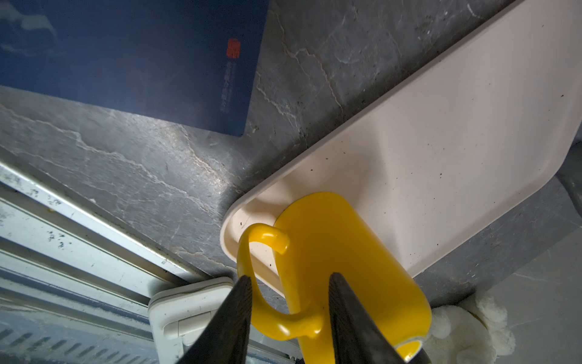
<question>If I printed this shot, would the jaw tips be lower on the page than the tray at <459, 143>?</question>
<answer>Yes.</answer>
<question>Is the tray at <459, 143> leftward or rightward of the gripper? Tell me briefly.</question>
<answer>Right, no doubt.</answer>
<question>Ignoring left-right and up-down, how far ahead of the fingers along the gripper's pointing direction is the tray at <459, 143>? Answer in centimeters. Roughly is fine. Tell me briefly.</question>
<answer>13 cm or so.</answer>
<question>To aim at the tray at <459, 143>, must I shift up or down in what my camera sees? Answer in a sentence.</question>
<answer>Go up to aim at the tray at <459, 143>.</answer>
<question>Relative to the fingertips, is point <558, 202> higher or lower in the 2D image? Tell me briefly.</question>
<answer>Point <558, 202> is higher in the 2D image.</answer>
